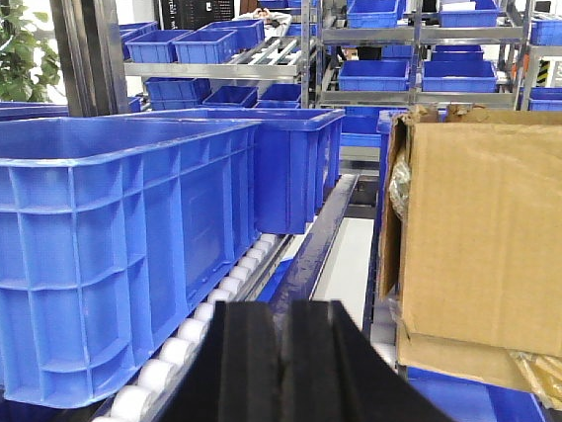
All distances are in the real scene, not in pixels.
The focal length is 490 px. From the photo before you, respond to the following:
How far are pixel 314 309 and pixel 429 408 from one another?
3.7 centimetres

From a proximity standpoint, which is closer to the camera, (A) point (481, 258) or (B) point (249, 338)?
(B) point (249, 338)

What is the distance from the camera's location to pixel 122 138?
684 mm

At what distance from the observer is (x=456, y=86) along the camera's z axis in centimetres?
266.1

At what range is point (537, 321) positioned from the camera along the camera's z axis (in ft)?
1.10

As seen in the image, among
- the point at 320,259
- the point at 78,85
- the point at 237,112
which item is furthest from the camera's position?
the point at 237,112

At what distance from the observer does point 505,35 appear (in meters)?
2.50

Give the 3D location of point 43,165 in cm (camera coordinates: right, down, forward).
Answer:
(-13.2, -2.5, 27.4)

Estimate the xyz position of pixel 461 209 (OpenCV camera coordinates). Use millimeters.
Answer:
(123, -1, 338)

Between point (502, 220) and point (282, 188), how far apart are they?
38.5 cm

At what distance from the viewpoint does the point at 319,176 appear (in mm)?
772

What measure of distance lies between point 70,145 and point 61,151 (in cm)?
1.4

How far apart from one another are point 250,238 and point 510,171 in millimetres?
373

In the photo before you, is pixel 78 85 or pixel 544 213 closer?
pixel 544 213

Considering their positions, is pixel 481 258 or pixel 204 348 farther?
pixel 481 258

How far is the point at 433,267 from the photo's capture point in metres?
0.35

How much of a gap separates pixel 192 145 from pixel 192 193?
0.04 meters

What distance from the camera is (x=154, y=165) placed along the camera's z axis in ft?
1.20

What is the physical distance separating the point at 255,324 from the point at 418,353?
0.31m

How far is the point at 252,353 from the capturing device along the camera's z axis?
0.304ft

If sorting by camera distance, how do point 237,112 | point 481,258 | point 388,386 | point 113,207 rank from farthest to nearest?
point 237,112, point 481,258, point 113,207, point 388,386

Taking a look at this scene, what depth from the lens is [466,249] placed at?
0.34m

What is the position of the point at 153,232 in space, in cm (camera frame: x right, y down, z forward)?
(-9.8, 1.7, 37.8)
